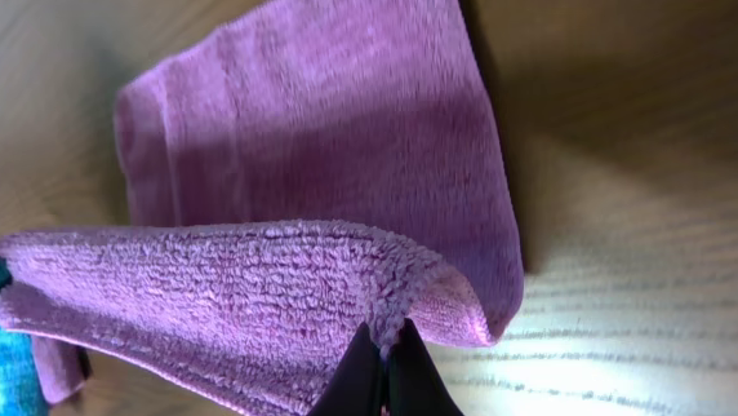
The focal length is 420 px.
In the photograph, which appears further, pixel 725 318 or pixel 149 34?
pixel 149 34

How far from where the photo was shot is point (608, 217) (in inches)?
5.47

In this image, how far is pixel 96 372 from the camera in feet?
1.340

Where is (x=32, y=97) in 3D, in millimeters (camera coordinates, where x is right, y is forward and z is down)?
(-343, 432, -113)

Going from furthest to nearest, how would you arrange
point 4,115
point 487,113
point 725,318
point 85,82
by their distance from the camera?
point 4,115, point 85,82, point 487,113, point 725,318

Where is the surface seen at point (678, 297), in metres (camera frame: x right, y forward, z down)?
(0.099, 0.130, 0.029)

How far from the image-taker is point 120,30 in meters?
0.317

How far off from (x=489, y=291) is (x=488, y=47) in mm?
94

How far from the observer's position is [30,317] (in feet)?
0.788

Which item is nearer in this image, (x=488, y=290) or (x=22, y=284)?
(x=488, y=290)

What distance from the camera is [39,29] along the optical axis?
40.6 centimetres

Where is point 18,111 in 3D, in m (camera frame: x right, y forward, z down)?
(-0.381, 0.461, -0.105)

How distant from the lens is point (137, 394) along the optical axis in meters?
0.362

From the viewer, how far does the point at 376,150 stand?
7.38 inches

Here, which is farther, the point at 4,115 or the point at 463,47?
the point at 4,115

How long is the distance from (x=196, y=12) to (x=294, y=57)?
97 millimetres

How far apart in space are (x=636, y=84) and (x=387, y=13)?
0.101 meters

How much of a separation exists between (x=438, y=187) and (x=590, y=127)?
0.198ft

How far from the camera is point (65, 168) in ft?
1.320

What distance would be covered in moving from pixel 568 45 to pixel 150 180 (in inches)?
11.12

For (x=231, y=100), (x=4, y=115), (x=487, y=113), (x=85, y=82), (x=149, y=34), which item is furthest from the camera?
(x=4, y=115)

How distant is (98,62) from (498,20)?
0.333 m

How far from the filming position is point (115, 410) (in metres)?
0.392
